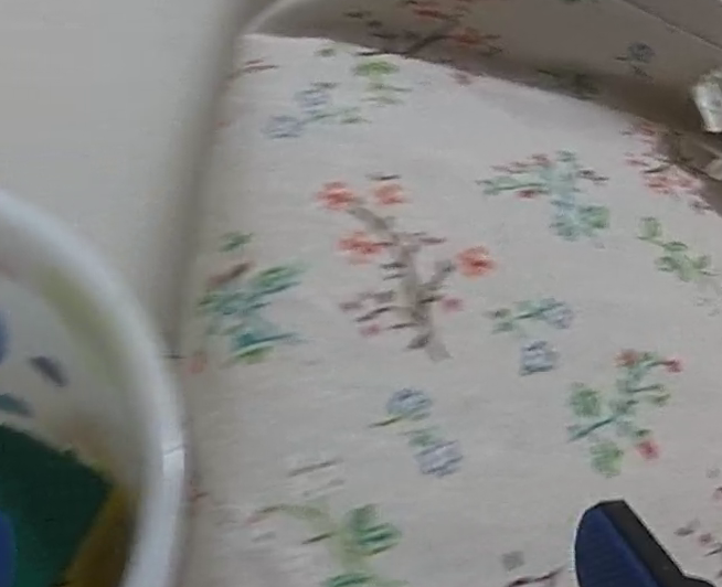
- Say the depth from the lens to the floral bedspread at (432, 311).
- Approx. 18.8 centimetres.
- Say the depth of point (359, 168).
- Approx. 21.1 centimetres.
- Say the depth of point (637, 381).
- Approx. 19.6 centimetres.
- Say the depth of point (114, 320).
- Approx. 17.9 centimetres.
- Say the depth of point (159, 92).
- Approx. 67.0 centimetres.
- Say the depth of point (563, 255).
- Approx. 21.6 centimetres.
